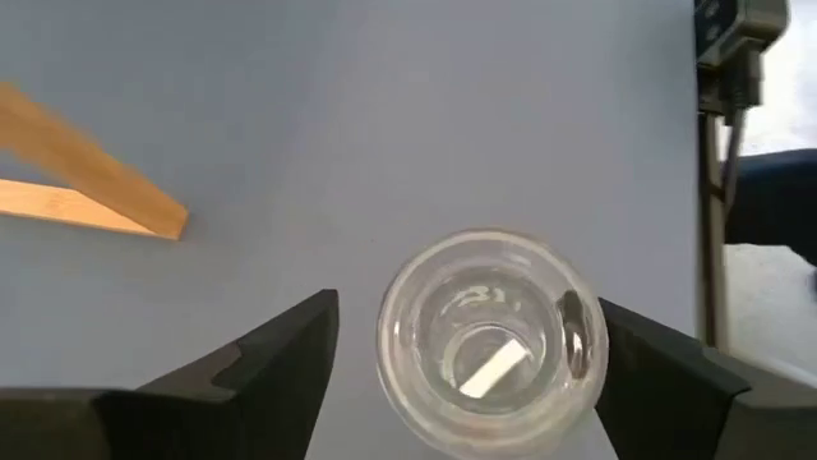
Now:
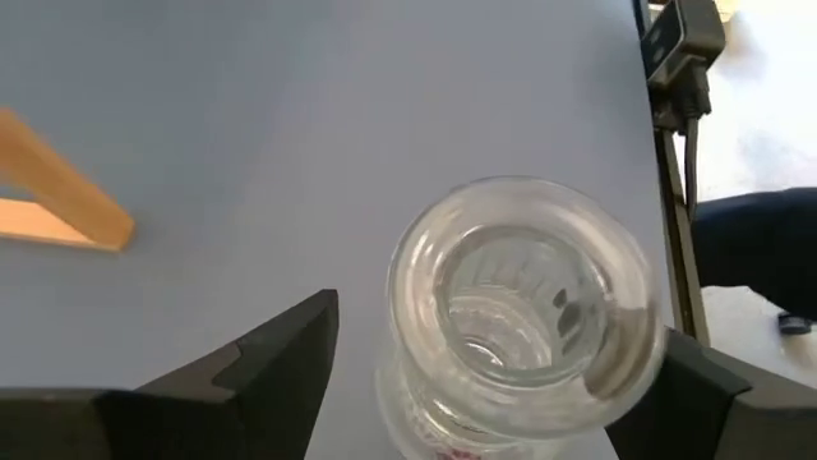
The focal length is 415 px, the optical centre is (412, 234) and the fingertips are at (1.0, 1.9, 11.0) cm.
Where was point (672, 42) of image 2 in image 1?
[728, 20]
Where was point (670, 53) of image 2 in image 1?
[725, 33]
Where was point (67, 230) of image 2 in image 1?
[123, 220]
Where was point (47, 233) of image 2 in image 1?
[108, 222]
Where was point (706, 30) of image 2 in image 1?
[766, 8]
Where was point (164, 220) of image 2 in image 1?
[213, 209]
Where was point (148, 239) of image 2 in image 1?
[202, 229]
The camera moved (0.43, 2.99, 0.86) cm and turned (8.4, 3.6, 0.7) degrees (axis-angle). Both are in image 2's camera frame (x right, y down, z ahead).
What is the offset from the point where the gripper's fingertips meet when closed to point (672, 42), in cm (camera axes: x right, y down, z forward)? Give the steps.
Same point in image 1: (728, 20)
Lens distortion: small
Without the rotation = (728, 20) rotated by (-8.4, -3.6, -0.7) degrees = (670, 96)
Shift in y = 96 - 42 = 54 px
Pixels from centre = 96 - 234 = -138 px
Depth = (focal length × move down - pixels from centre × move ahead) / shift = (415 × 2.99 - (-138) × 0.86) / 54 = (1240.85 - (-118.68)) / 54 = 1359.53 / 54 = 25.2 cm
Right of the camera ≈ 16.0 cm
Down from the camera ≈ -11.8 cm
Offset = (right, down, depth) - fingertips = (16.0, -11.8, 25.2) - (1.0, 1.9, 11.0) = (15.0, -13.7, 14.2) cm
Would closing now pinch that exact spot? no
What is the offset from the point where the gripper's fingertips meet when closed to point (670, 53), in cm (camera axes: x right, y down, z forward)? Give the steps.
Same point in image 1: (725, 33)
Lens distortion: small
Without the rotation = (725, 33) rotated by (-8.4, -3.6, -0.7) degrees = (668, 107)
Shift in y = 107 - 53 = 54 px
Pixels from centre = 107 - 234 = -127 px
Depth = (focal length × move down - pixels from centre × move ahead) / shift = (415 × 2.99 - (-127) × 0.86) / 54 = (1240.85 - (-109.22)) / 54 = 1350.07 / 54 = 25.0 cm
Right of the camera ≈ 15.8 cm
Down from the camera ≈ -11.1 cm
Offset = (right, down, depth) - fingertips = (15.8, -11.1, 25.0) - (1.0, 1.9, 11.0) = (14.8, -13.0, 14.0) cm
Would closing now pinch that exact spot? no
